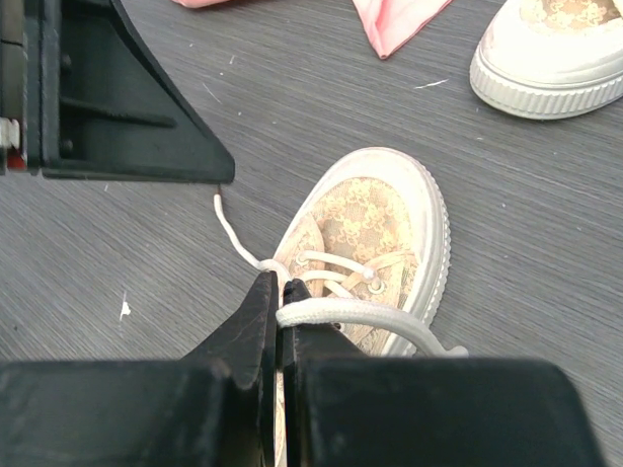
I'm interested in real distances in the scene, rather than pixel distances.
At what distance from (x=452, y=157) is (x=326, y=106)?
11.0cm

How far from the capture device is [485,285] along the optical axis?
272 mm

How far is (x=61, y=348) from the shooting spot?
33.2 cm

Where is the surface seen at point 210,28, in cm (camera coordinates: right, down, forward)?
(-10.2, -20.5, 43.4)

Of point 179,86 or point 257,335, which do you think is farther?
point 179,86

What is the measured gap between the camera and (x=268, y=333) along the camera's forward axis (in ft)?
0.311

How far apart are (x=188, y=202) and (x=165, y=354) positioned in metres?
0.122

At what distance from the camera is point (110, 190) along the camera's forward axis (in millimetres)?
383

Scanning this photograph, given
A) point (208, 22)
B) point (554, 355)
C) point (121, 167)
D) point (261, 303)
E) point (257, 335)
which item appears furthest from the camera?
point (208, 22)

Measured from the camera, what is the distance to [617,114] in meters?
0.292

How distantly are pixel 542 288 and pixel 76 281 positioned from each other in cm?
34.4

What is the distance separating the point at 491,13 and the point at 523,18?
78 mm

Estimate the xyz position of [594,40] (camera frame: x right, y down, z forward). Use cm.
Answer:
(16.7, -11.4, 26.5)

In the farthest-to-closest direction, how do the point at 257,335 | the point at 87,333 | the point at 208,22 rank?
the point at 208,22
the point at 87,333
the point at 257,335

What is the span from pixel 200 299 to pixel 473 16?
0.308 metres

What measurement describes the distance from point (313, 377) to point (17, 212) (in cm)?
46.2

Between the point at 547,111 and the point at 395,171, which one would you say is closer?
the point at 395,171

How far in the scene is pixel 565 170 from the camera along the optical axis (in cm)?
28.7

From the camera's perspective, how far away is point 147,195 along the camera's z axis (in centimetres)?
37.0

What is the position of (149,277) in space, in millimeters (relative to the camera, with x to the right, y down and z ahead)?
(-127, 34, 337)

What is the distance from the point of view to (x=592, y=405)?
0.235 meters

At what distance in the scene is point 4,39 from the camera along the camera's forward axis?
0.142m

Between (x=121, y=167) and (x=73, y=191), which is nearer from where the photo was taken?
(x=121, y=167)
